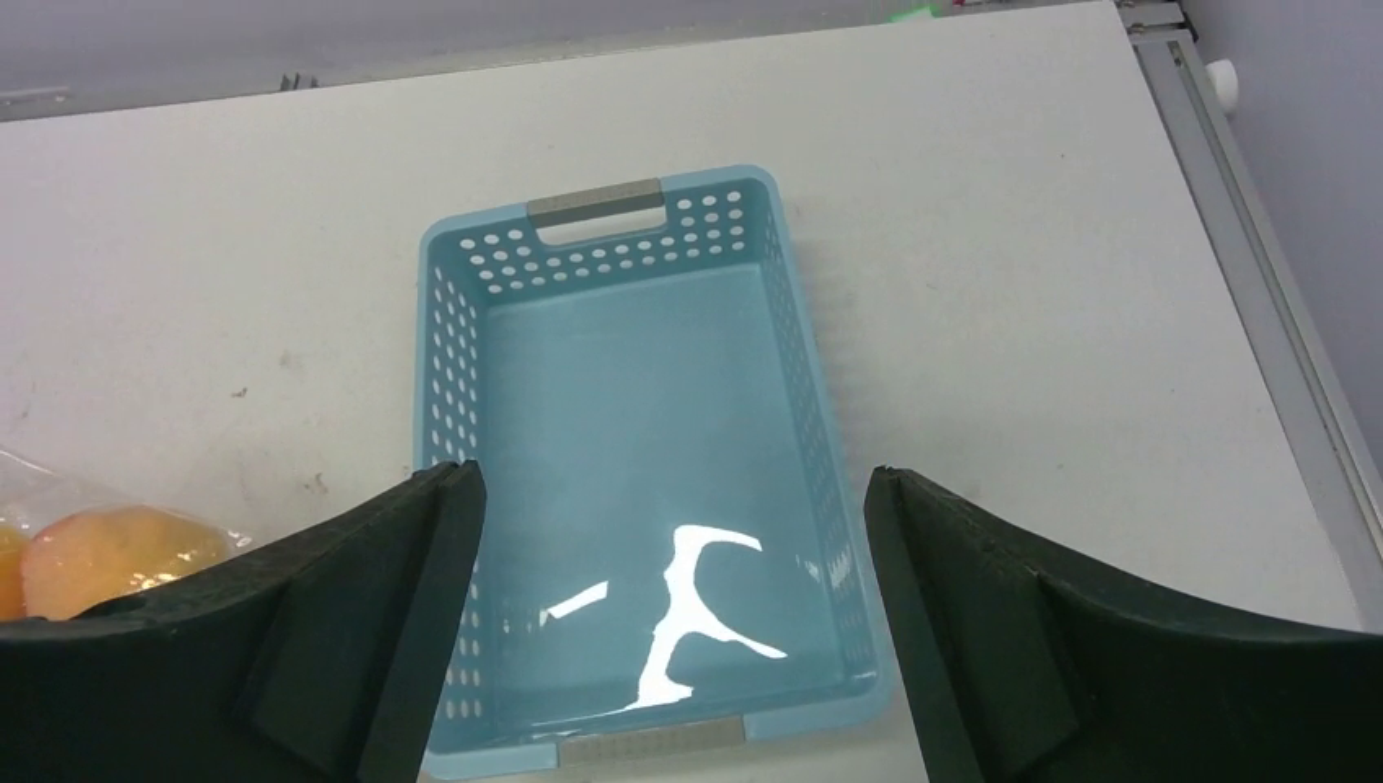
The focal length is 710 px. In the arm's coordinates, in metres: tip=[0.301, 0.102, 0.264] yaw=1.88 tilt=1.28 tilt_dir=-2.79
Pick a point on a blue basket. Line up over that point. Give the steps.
Blue basket: at (674, 628)
Where the gripper would land: (734, 612)
Gap right in the image: about -0.033 m
Gap up in the image: about -0.008 m
Image right, in the arm's axes = (cos(yaw), sin(yaw)) = (cos(1.88), sin(1.88)) = (-0.304, 0.953)
Image up, in the arm's axes = (-sin(yaw), cos(yaw)) = (-0.953, -0.304)
Move = gap right * image right + gap up * image up = -0.033 * (-0.304, 0.953) + (-0.008) * (-0.953, -0.304) = (0.018, -0.029) m
New position = tip + move = (0.301, 0.102) + (0.018, -0.029) = (0.319, 0.073) m
Length of the move = sqrt(0.018^2 + (-0.029)^2) = 0.034 m
Lined up before the move (within 0.02 m)? 0.034 >= 0.02, so no
